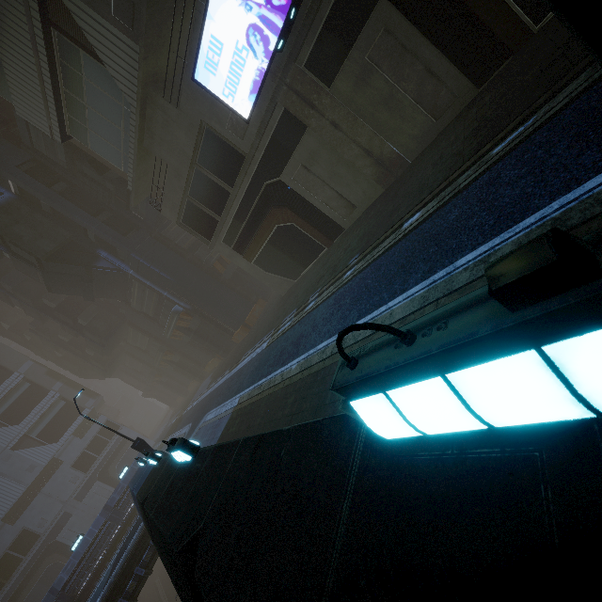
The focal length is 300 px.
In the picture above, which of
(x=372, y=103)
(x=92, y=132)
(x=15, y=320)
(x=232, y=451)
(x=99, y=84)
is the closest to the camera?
(x=232, y=451)

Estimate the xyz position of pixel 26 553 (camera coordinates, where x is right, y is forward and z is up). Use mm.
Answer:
(-37462, 41125, -34506)

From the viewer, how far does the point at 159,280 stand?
88.6 ft

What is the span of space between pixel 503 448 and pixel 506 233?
194 inches

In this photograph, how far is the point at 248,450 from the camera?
3.15 metres

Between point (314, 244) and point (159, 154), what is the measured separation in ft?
33.3

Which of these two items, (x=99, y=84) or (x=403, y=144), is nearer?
(x=403, y=144)

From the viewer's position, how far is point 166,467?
7.77 metres

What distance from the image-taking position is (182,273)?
26.9 metres

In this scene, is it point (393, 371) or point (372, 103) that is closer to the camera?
point (393, 371)

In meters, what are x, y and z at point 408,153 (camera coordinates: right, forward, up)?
(4.48, 12.52, 6.12)

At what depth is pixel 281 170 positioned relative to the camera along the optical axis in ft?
50.0

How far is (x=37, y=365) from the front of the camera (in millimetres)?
52375

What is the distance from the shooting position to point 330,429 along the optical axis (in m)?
2.01

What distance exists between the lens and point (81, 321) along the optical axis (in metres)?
35.2

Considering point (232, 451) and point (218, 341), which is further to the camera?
point (218, 341)

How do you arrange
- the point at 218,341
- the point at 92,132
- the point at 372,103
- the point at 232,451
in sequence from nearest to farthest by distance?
the point at 232,451 < the point at 372,103 < the point at 92,132 < the point at 218,341

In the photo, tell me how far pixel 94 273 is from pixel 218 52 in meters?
22.7

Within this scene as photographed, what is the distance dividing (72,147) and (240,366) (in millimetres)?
21600

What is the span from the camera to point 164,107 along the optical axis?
48.8ft

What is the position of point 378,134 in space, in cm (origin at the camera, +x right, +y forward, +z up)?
(319, 1236, 682)

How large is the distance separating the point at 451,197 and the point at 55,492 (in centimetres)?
6303

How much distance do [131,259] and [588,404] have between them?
29814 mm
